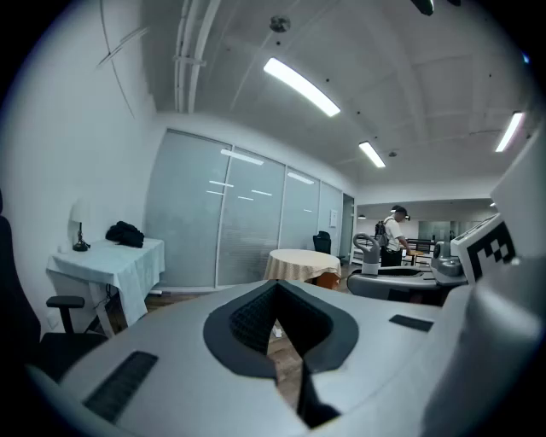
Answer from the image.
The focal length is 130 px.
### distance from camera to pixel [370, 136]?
The estimated depth of pixel [370, 136] from the camera is 256 cm.

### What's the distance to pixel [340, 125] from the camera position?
The estimated depth of pixel [340, 125] from the camera is 244 cm.

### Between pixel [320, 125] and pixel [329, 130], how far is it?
The segment joining pixel [329, 130] and pixel [320, 125] has a length of 30 cm.

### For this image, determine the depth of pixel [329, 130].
In this image, the depth of pixel [329, 130] is roughly 263 cm.

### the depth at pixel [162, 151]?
Seen from the camera, pixel [162, 151] lies at a depth of 136 cm.

